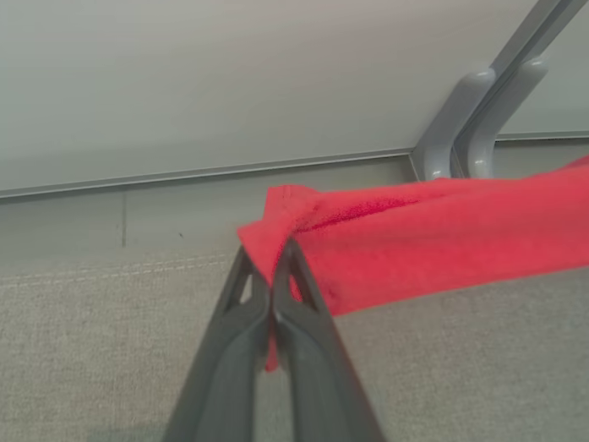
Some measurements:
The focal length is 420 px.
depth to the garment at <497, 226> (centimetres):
15
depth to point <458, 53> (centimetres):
41
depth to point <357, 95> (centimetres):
45
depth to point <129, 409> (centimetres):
21
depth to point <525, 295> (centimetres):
26
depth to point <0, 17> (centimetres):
29
